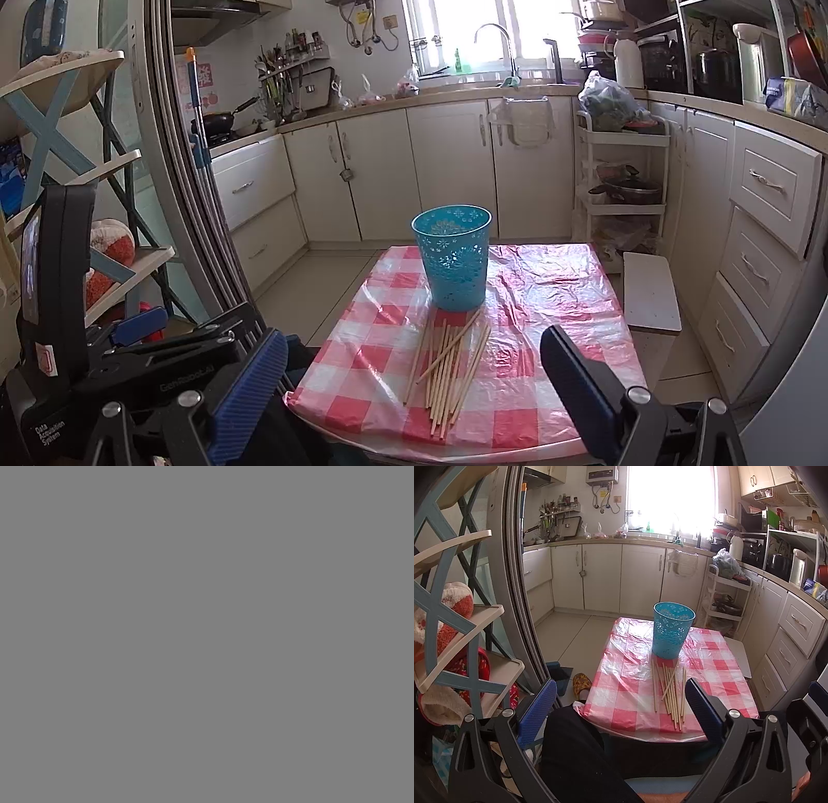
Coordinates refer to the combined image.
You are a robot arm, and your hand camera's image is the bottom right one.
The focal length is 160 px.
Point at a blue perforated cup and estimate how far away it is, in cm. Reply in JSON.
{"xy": [671, 630], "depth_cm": 45.0}
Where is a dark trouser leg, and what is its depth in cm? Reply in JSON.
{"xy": [574, 750], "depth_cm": 24.0}
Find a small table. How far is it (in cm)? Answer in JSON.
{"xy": [636, 699], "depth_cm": 38.4}
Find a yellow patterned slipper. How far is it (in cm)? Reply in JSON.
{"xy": [582, 685], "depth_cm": 81.5}
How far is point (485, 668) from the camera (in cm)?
26.3
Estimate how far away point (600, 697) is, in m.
0.380
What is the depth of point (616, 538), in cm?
119.3
